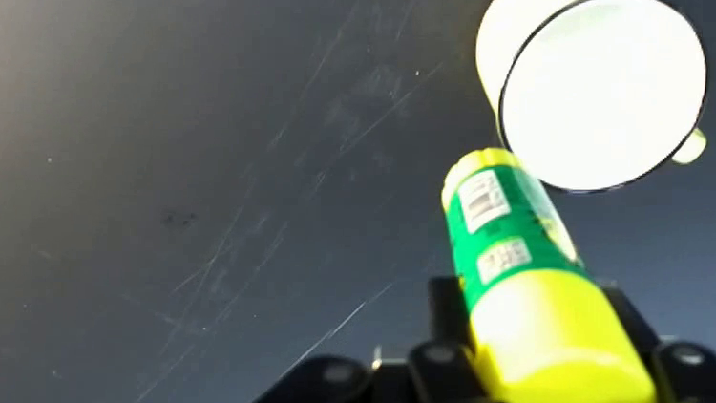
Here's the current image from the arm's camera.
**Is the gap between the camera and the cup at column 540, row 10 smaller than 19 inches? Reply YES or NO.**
YES

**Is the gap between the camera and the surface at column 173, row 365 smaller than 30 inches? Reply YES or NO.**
YES

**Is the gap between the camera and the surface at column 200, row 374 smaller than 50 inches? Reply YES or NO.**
YES

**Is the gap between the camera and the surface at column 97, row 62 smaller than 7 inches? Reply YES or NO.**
NO

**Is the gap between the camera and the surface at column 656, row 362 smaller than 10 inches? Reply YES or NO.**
YES

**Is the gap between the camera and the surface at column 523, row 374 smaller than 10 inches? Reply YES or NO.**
YES

